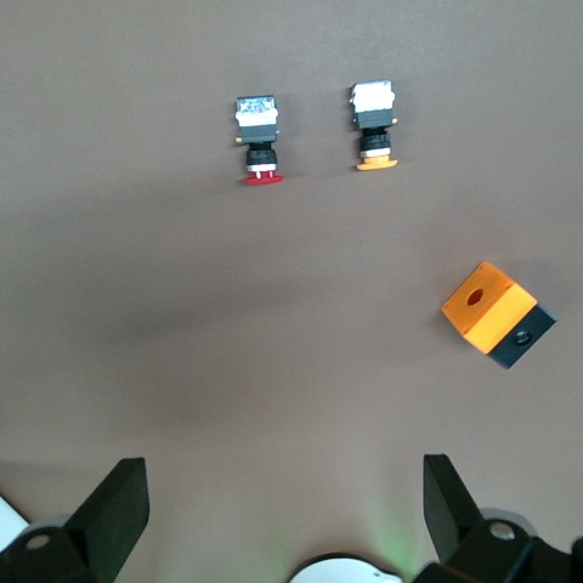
the red-capped button depth along approach from the gripper tips = 28.3 cm.
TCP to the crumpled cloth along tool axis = Can't see any crumpled cloth.
measured fingertip distance to the yellow-capped button = 34.4 cm.
